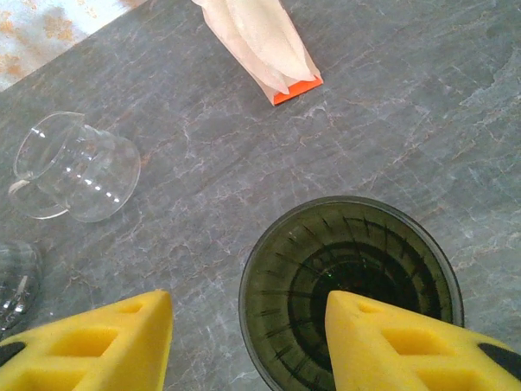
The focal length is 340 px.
left or right for the dark green ribbed vessel
A) left
B) right

B) right

The dark green ribbed vessel: how far in front of the fingers, along the direction the hand points?
A) 8.4cm
B) 2.3cm
C) 4.4cm

A) 8.4cm

Where is the coffee filter left-right relative to the gripper fingers, and how far?

right by 0.8cm

What's the remaining forward stroke to the coffee filter?
A) 41.0cm
B) 24.9cm
C) 67.5cm
D) 111.2cm

B) 24.9cm

In the robot's wrist image, does the tool tip move up or down to aim at the coffee filter?
A) down
B) up

B) up

